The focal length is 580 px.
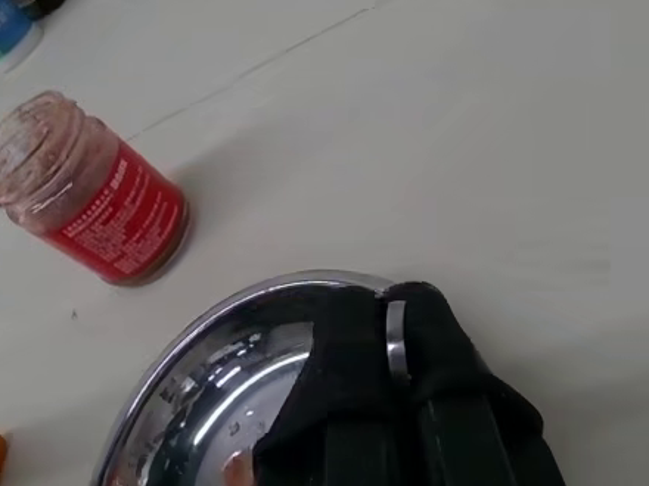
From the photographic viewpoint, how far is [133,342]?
26.2 centimetres

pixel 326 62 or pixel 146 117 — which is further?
pixel 146 117

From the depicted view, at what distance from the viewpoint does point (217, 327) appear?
0.658 ft

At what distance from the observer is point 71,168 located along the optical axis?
245mm

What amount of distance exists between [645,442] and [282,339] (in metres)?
0.111

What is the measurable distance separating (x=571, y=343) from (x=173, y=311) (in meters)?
0.167

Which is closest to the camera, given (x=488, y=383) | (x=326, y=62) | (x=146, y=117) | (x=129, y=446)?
(x=488, y=383)

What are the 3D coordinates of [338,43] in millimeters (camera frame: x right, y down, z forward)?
(7, -105, 313)

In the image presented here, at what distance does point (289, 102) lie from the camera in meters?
0.305

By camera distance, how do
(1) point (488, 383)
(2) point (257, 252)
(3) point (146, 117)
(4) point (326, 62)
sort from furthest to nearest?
(3) point (146, 117) > (4) point (326, 62) > (2) point (257, 252) > (1) point (488, 383)

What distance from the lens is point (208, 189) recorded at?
11.76 inches

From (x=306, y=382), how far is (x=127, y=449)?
15.0cm

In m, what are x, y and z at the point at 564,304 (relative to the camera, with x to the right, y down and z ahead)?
(0.070, 0.018, 0.171)

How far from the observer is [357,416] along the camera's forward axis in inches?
2.52

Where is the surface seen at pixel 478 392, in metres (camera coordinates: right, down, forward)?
(0.018, 0.017, 0.067)

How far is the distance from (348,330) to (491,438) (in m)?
0.026

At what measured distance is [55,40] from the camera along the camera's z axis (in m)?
0.565

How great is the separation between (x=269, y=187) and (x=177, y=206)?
0.048 meters

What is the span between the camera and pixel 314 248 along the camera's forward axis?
23.8cm

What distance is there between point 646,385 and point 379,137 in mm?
148

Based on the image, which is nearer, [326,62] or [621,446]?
[621,446]

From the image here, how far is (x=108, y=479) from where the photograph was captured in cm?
19.1
